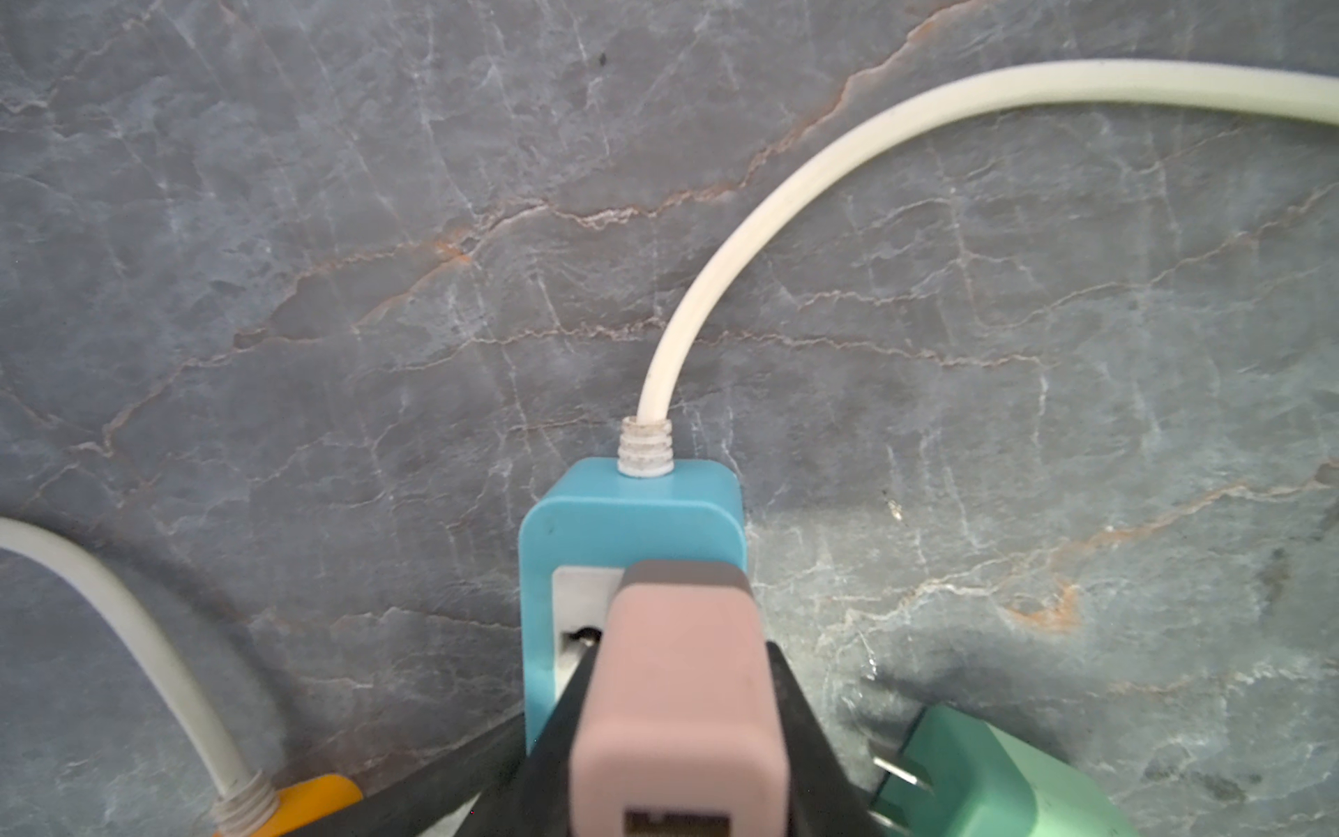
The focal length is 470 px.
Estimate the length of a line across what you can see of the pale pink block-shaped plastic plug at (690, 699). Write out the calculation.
Actual size ≈ 2.4 cm
Endpoints: (585, 699), (775, 699)
Size in pixels = 775 − 585 = 190 px
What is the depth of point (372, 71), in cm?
12.1
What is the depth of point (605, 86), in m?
0.117
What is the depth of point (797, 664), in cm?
13.1
